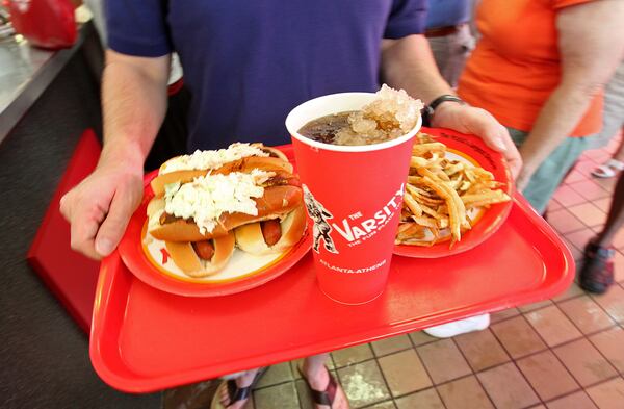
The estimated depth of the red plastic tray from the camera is 48.9 cm.
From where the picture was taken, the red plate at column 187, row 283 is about 51.5 cm away.
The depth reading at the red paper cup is 39.5 cm.
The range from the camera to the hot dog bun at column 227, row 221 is 52.3 cm.
